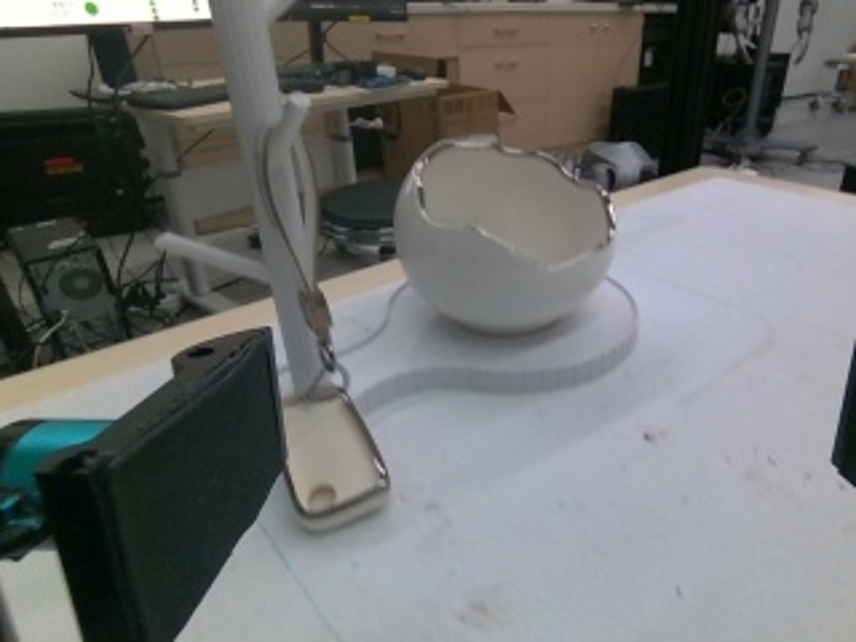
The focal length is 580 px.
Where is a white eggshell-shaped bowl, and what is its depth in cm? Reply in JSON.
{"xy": [504, 247], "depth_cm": 30.1}
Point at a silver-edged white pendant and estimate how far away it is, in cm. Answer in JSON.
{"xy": [333, 464], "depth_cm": 26.9}
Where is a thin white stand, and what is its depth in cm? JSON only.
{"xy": [263, 161], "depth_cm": 24.4}
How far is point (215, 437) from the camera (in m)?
0.072
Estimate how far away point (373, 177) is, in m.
2.436
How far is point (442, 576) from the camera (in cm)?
22.4
